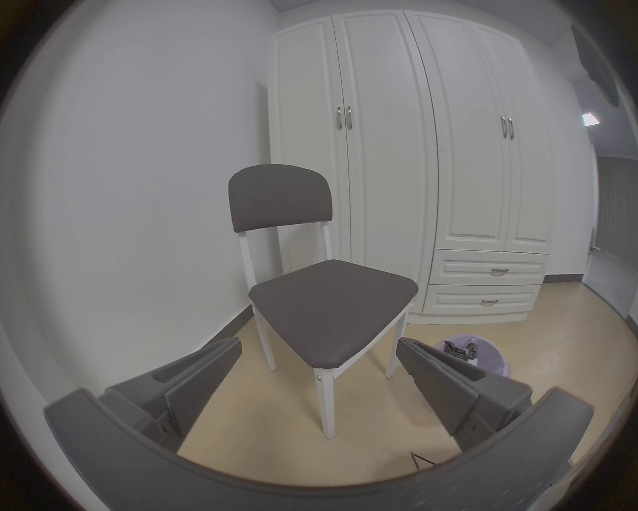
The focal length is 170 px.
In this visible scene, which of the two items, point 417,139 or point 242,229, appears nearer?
point 242,229

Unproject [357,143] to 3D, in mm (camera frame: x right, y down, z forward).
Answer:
(169, -502, 671)

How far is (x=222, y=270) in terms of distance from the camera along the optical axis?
2.640 feet

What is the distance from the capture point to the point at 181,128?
490 mm

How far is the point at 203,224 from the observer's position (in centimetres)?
68.2

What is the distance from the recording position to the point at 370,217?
76.1 cm

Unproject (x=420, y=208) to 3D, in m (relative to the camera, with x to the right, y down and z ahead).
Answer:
(0.449, -0.211, 0.681)

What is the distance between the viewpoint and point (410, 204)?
689 mm

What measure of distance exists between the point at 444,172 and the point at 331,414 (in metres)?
0.94

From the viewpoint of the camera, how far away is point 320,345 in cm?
26.7

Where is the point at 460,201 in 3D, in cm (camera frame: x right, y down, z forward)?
(62.7, -24.5, 61.0)

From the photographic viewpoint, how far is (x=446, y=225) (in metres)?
0.66

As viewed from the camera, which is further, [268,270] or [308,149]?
[268,270]

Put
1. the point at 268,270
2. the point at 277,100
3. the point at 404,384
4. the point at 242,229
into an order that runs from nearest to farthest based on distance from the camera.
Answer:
the point at 242,229 → the point at 404,384 → the point at 277,100 → the point at 268,270

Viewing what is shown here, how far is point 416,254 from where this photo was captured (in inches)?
29.42

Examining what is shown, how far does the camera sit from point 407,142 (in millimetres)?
605

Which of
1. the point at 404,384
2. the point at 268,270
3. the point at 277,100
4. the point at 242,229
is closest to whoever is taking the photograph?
the point at 242,229

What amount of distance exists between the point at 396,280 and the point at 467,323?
2.517 feet

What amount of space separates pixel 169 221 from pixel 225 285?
1.385 ft

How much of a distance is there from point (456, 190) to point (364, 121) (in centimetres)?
50.6

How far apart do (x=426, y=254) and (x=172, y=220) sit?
1101 mm

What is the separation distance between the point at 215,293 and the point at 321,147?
2.849ft
